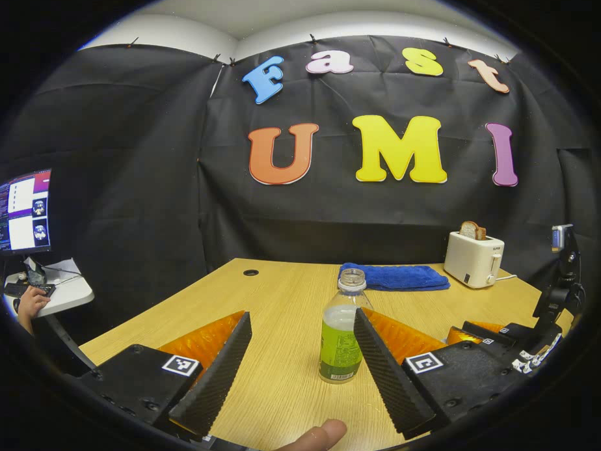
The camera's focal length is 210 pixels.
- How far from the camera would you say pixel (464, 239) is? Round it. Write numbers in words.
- forty-nine centimetres
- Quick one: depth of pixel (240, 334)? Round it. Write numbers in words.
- eleven centimetres
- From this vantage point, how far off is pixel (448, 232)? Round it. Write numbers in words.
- sixty-one centimetres
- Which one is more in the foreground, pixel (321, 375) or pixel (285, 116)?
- pixel (321, 375)
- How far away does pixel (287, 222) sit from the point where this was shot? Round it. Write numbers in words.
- seventy-six centimetres
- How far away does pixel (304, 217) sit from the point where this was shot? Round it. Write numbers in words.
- seventy-three centimetres
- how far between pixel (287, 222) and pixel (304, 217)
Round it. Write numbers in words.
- seven centimetres
